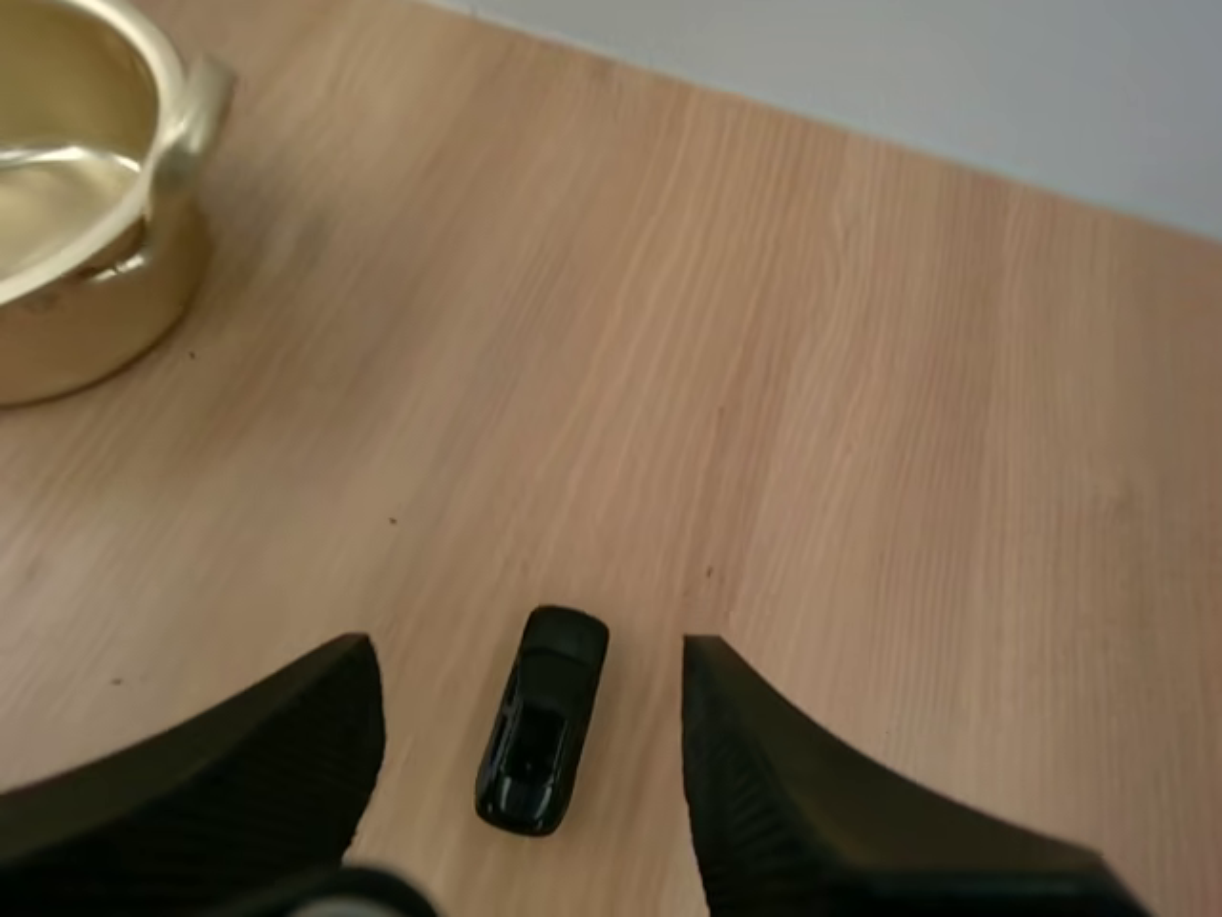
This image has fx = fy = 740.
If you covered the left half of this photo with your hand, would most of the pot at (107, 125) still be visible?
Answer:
no
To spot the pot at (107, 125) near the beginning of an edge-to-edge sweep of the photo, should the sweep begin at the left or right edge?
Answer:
left
